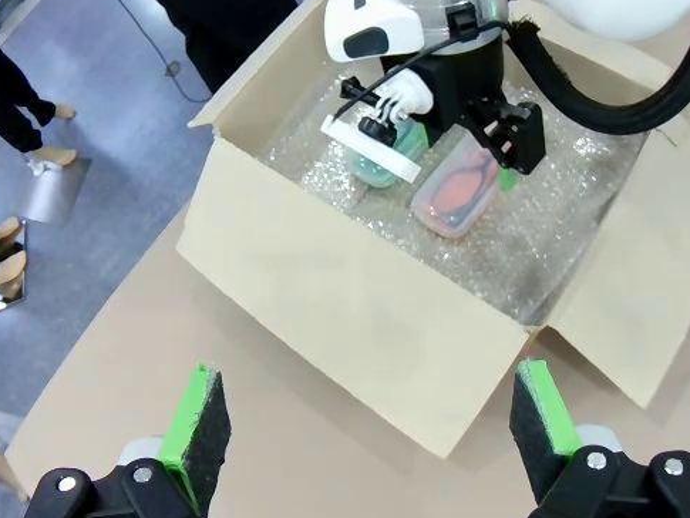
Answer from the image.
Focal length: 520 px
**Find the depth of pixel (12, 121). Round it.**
approx. 156 centimeters

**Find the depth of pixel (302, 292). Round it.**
approx. 44 centimeters

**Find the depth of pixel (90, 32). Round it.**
approx. 216 centimeters

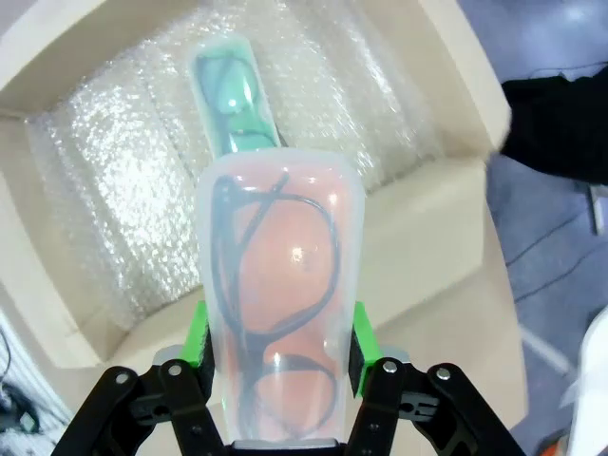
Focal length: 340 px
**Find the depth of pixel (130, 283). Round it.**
approx. 33 centimeters

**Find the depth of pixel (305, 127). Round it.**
approx. 31 centimeters

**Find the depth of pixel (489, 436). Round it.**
approx. 7 centimeters

